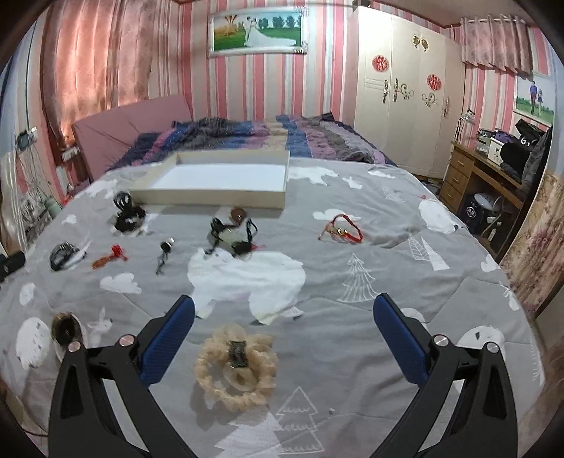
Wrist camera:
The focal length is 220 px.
Question: Taking the cream scrunchie at (235, 366) as the closer one, how much farther is the surface at (379, 239)? Roughly is fine.
Answer: The surface at (379, 239) sits 159 mm further back.

Question: What is the distance between the camera and the surface at (310, 353)? Roughly is fine.
Answer: Around 180 mm.

Question: Which one is more distant from the lens: the surface at (274, 77) or the surface at (349, 281)?
Answer: The surface at (274, 77) sits farther back.

Question: Taking the surface at (234, 352) as the closer one, how much farther is the surface at (395, 143)? Roughly is fine.
Answer: I'd say 2124 mm.

Question: Please report the distance between the lens and the surface at (181, 361). Roughly is fine.
Answer: Approximately 163 mm.

